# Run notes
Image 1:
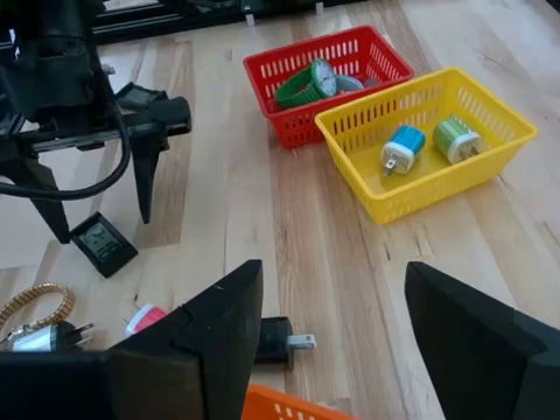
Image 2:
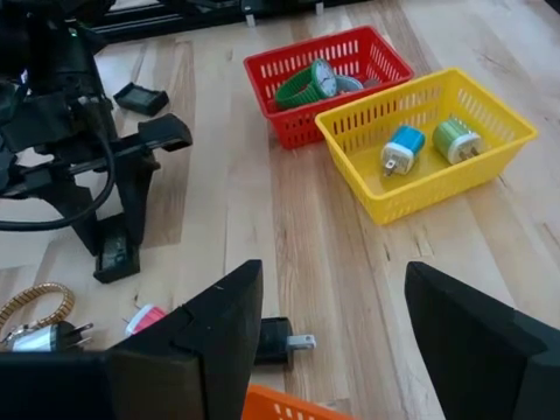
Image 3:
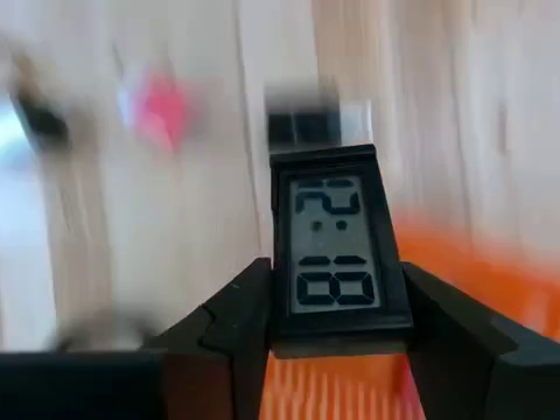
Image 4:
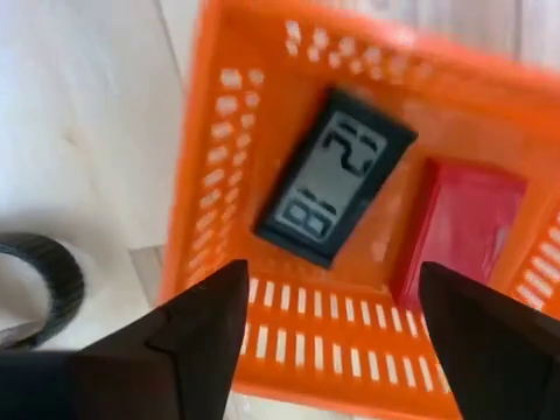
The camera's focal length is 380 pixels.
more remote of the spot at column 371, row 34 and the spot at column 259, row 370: the spot at column 259, row 370
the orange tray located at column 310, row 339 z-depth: 14.2 cm
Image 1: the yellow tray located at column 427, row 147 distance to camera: 37.0 cm
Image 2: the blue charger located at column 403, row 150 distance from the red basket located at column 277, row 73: 18.4 cm
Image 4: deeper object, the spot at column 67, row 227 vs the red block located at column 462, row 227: the spot at column 67, row 227
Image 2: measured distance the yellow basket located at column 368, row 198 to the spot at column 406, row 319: 9.4 cm
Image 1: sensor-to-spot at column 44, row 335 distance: 28.5 cm
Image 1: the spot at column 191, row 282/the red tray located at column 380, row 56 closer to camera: the spot at column 191, row 282
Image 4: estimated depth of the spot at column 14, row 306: 18.2 cm
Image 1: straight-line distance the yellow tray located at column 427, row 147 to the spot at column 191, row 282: 25.8 cm
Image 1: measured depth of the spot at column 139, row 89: 49.3 cm
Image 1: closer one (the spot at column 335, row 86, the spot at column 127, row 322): the spot at column 127, row 322
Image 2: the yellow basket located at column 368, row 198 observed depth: 28.9 cm
